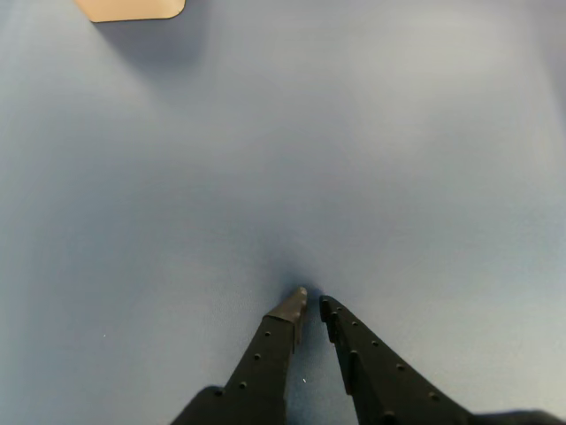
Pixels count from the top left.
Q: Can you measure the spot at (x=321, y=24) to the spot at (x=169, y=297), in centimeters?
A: 19.5 centimeters.
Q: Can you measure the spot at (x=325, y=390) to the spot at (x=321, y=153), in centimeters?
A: 12.9 centimeters.
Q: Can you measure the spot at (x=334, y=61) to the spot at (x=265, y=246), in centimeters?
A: 12.5 centimeters.
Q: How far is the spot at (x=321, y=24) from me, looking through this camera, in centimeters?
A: 14.3 centimeters.
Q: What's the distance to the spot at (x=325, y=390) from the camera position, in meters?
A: 0.114 meters.
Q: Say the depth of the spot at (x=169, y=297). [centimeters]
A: 12.2 centimeters.
